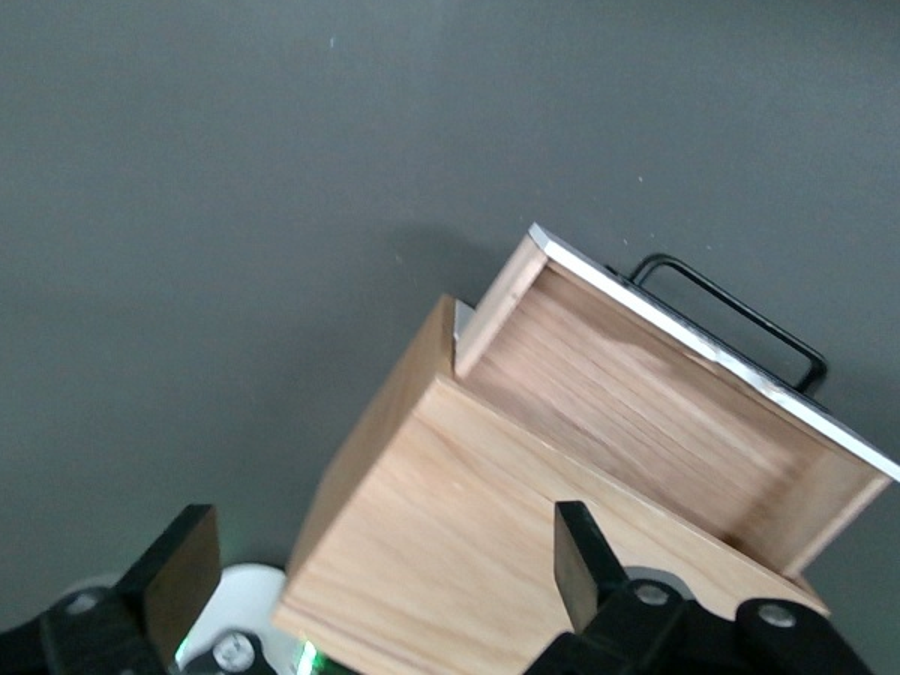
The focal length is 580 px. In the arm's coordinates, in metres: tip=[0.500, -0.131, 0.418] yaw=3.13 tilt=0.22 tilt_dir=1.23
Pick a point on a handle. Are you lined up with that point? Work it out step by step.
Handle: at (777, 333)
Spot straight below the gripper: (445, 257)
Offset right in the image ≈ 0.248 m
Offset up in the image ≈ -0.029 m
Image right, in the arm's axes = (cos(yaw), sin(yaw)) = (cos(3.13), sin(3.13)) = (-1.000, 0.012)
Image up, in the arm's axes = (-sin(yaw), cos(yaw)) = (-0.012, -1.000)
Move = offset right × image right + offset up × image up = 0.248 × (-1.000, 0.012) + (-0.029) × (-0.012, -1.000) = (-0.248, 0.032) m
Goal = tip + move = (0.500, -0.131) + (-0.248, 0.032) = (0.252, -0.099) m
Length of the move = √((-0.248)² + 0.032²) = 0.250 m
Lined up (within 0.02 m)? 0.250 ≥ 0.02, so no
